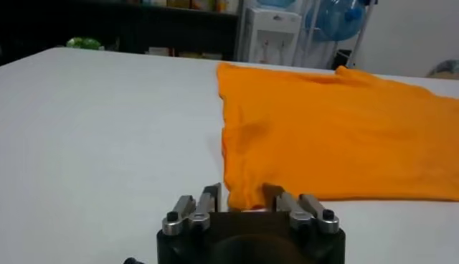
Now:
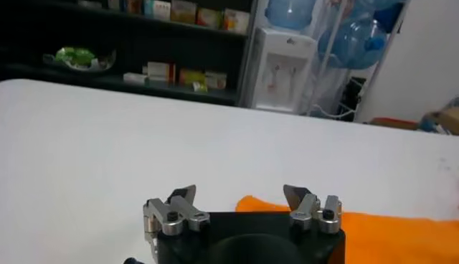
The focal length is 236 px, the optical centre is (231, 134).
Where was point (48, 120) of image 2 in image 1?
[93, 68]
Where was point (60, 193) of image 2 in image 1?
[116, 97]
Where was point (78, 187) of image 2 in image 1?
[125, 95]
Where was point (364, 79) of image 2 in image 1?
[350, 51]
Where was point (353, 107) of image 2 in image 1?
hidden
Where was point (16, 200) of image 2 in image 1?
[92, 99]
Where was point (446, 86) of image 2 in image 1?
[429, 54]
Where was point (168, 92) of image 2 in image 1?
hidden
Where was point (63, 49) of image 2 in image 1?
[72, 39]
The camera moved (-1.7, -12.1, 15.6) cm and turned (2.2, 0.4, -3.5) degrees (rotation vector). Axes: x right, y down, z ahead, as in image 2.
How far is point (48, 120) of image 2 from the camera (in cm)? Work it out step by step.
Same point in image 1: (93, 68)
Lens distortion: small
With the camera's turn undone = (93, 68) rotated by (-2.2, -0.4, 3.5) degrees = (96, 69)
Disparity in y = 69 - 120 = -51 px
Pixels from centre = 69 - 134 = -65 px
Depth = (focal length × move down - pixels from centre × move ahead) / disparity = (236 × (-12.1) - (-65) × 15.6) / (-51) = (-2855.6 - (-1014)) / (-51) = -1841.6 / (-51) = 36.1 cm
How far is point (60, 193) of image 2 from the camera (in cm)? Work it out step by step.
Same point in image 1: (116, 97)
Lens distortion: small
With the camera's turn undone = (116, 97) rotated by (-2.2, -0.4, 3.5) degrees = (117, 99)
Disparity in y = 99 - 193 = -94 px
Pixels from centre = 99 - 134 = -35 px
Depth = (focal length × move down - pixels from centre × move ahead) / disparity = (236 × (-12.1) - (-35) × 15.6) / (-94) = (-2855.6 - (-546)) / (-94) = -2309.6 / (-94) = 24.6 cm
